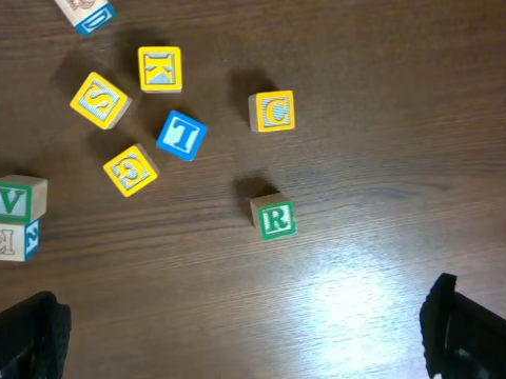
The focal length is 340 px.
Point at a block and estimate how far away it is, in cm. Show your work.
Pixel: (100, 101)
Endpoints: (80, 87), (120, 116)
Span in pixels = sqrt((120 - 80)**2 + (116 - 87)**2) = 49 px
Actual span ~ 3.4 cm
Distance = focal length * actual span / span in pixels = 340 * 3.4 / 49 = 23.6 cm
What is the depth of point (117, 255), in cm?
30.7
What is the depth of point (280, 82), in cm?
29.7
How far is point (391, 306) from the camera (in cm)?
36.0
